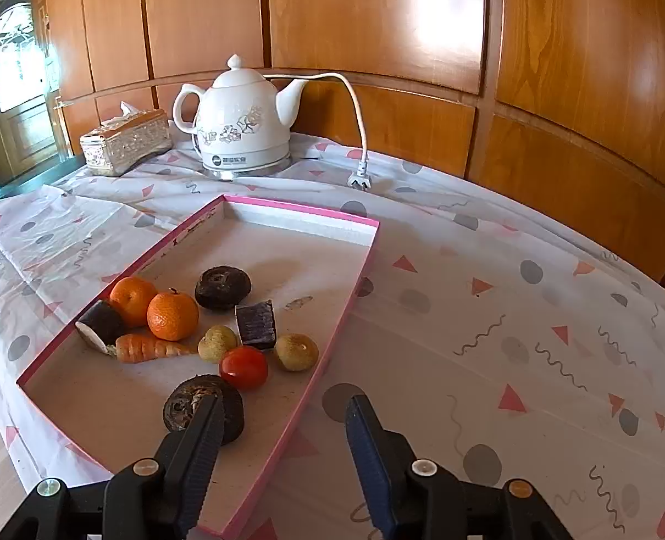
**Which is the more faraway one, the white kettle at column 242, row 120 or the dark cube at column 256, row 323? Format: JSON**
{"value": "white kettle"}

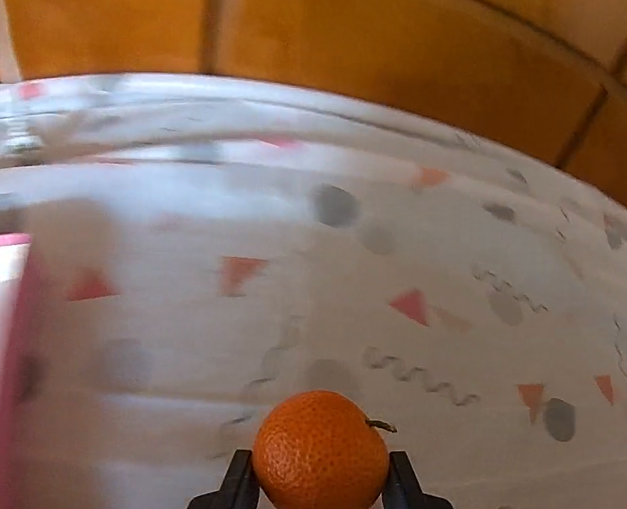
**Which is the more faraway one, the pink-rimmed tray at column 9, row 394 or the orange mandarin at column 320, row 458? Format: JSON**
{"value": "pink-rimmed tray"}

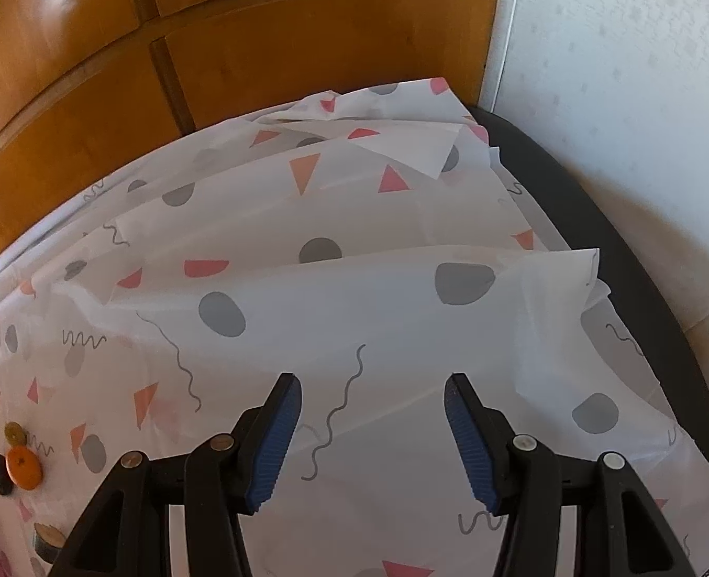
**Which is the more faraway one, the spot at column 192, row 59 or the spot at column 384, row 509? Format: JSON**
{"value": "spot at column 192, row 59"}

